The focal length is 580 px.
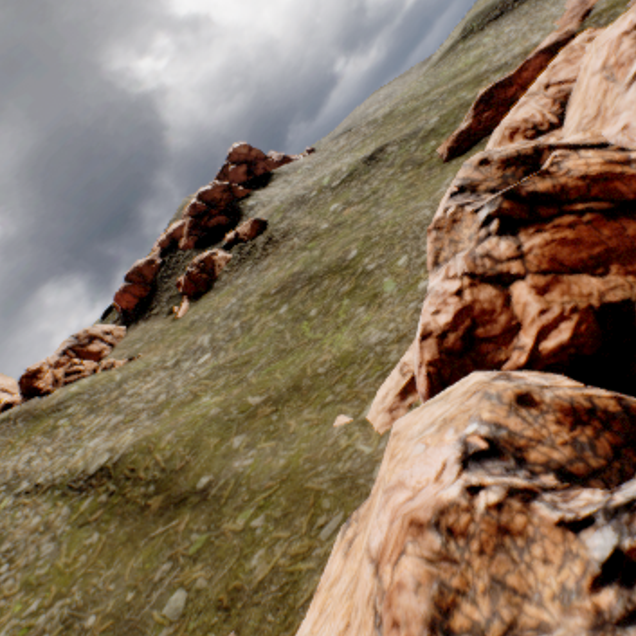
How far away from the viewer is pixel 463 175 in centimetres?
2791

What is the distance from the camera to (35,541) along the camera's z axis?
38.2 m

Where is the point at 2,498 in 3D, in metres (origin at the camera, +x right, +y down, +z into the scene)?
(-22.37, 12.38, 44.82)

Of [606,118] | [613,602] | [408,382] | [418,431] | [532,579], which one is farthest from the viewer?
[606,118]

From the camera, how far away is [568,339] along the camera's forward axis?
20.0 m

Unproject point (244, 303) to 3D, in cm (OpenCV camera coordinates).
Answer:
(-668, -170, 5399)

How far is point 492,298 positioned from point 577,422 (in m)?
8.55

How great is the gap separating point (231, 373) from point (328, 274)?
35.2 ft

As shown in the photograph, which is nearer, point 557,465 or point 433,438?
point 557,465

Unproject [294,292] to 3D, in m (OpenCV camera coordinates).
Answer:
(-1.83, -2.40, 48.21)

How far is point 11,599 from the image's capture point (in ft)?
114

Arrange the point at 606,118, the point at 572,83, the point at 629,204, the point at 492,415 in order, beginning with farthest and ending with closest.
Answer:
1. the point at 572,83
2. the point at 606,118
3. the point at 629,204
4. the point at 492,415

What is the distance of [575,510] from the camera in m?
12.1

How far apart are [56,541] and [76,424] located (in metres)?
14.6

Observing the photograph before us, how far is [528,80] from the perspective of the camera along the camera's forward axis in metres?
47.9

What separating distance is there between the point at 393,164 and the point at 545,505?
49.4 metres

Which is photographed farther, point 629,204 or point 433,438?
point 629,204

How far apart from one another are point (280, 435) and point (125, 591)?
981 cm

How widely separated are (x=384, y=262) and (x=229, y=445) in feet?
53.3

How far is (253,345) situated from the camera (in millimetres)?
45387

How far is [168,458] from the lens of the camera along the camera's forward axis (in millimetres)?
35977

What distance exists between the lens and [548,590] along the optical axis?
11331mm

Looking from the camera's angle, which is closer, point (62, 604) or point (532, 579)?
point (532, 579)
